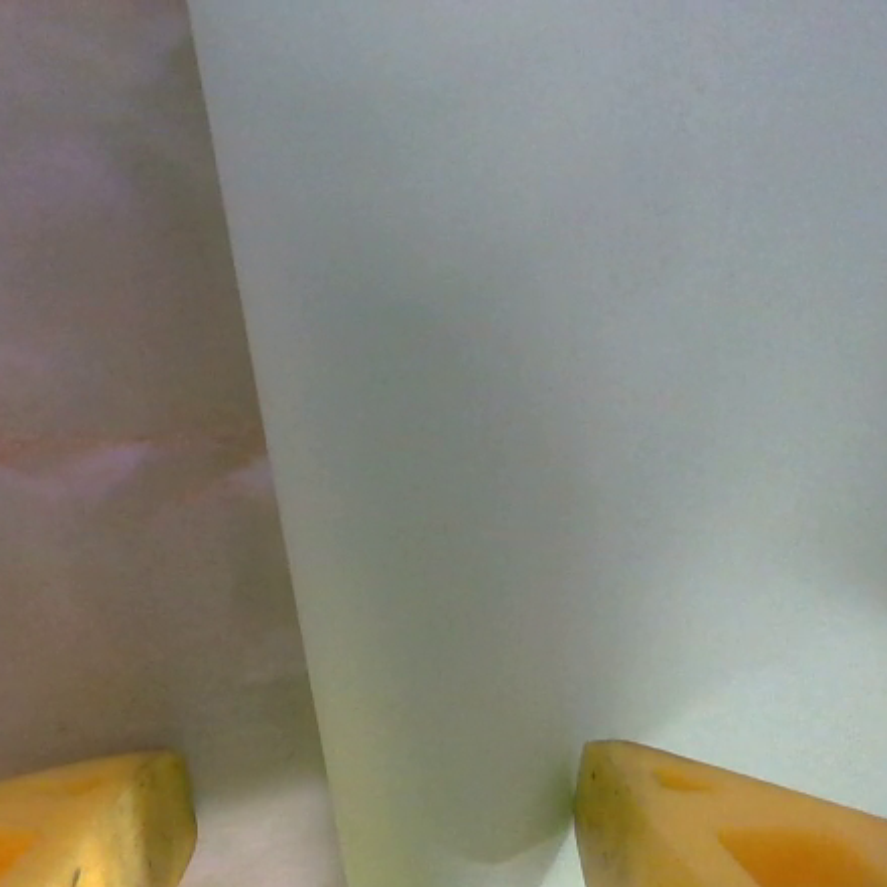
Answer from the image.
The approach-axis offset between the TCP and the sheet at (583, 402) is 16 mm.
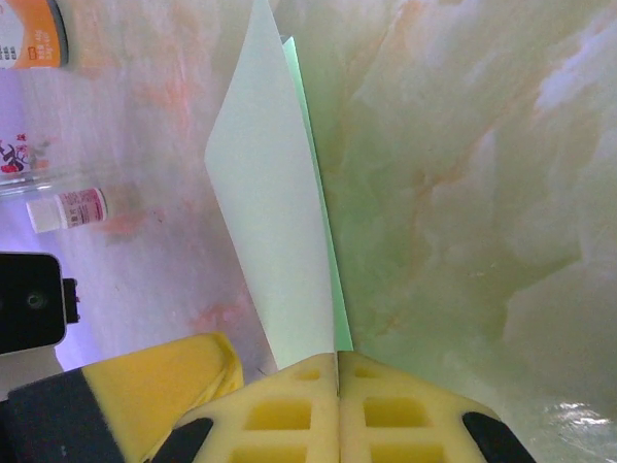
The approach-axis offset between the TCP and the sheet at (271, 205) is 63 mm.
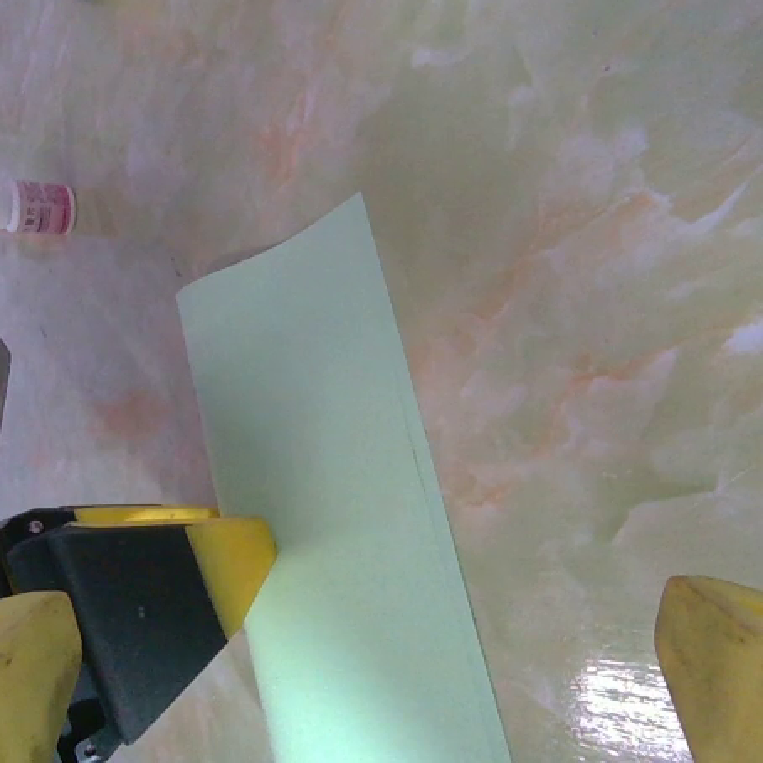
The approach-axis offset between the TCP and the paper at (316, 444) is 121 mm.
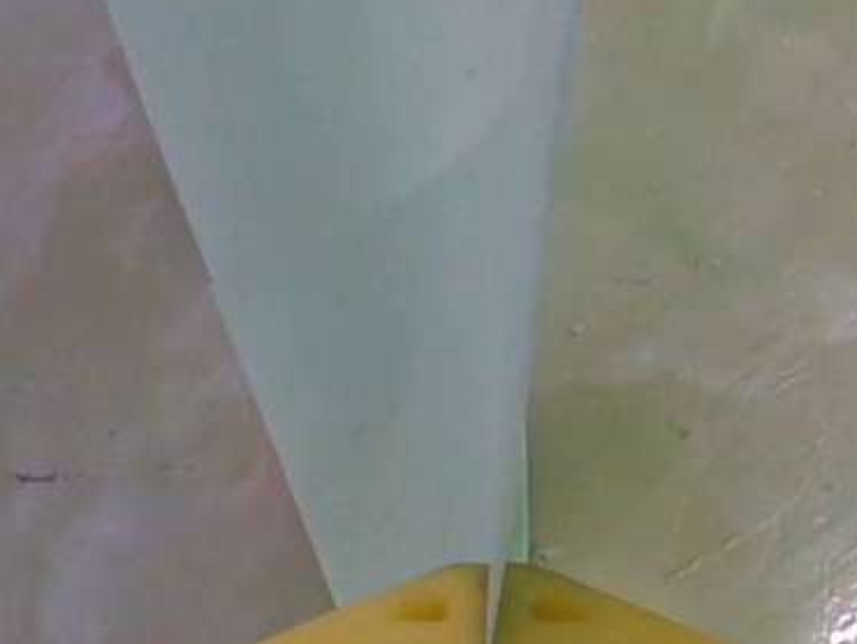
The approach-axis offset between the TCP and the paper plane at (350, 66) is 41 mm.
